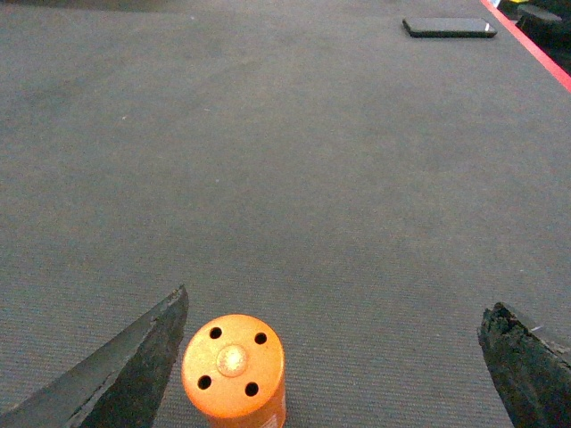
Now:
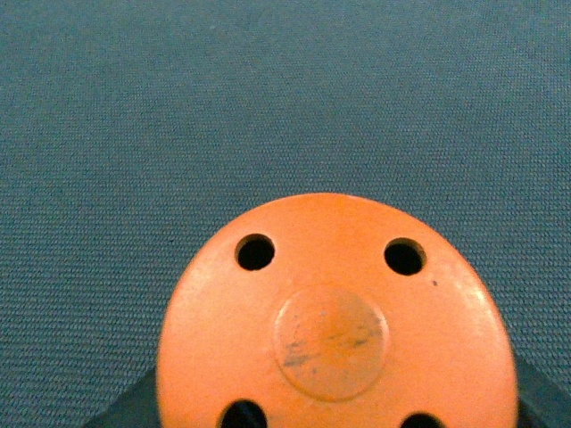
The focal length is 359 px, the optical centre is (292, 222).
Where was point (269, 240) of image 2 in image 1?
[220, 329]
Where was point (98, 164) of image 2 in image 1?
[134, 267]
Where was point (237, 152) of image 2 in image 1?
[219, 267]
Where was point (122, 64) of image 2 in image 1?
[154, 198]
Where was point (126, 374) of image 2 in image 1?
hidden
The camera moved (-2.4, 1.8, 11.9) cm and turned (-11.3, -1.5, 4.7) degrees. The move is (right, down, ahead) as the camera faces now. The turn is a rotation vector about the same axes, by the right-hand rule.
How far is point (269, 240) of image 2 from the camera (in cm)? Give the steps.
Match in image 1: (220, 329)
Lens distortion: small
With the camera's turn undone = (220, 329) rotated by (11.3, 1.5, -4.7) degrees = (238, 260)
Shift in x = 238 - 269 = -31 px
Pixels from centre = 238 - 292 = -54 px
Depth = (focal length * move right - pixels from centre * move ahead) / shift = (359 * (-2.4) - (-54) * 11.9) / (-31) = (-861.6 - (-642.6)) / (-31) = -219 / (-31) = 7.1 cm
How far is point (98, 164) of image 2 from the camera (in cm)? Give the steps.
Match in image 1: (134, 267)
Lens distortion: small
With the camera's turn undone = (134, 267) rotated by (11.3, 1.5, -4.7) degrees = (148, 208)
Shift in x = 148 - 98 = 50 px
Pixels from centre = 148 - 292 = -144 px
Depth = (focal length * move right - pixels from centre * move ahead) / shift = (359 * (-2.4) - (-144) * 11.9) / 50 = (-861.6 - (-1713.6)) / 50 = 852 / 50 = 17.0 cm
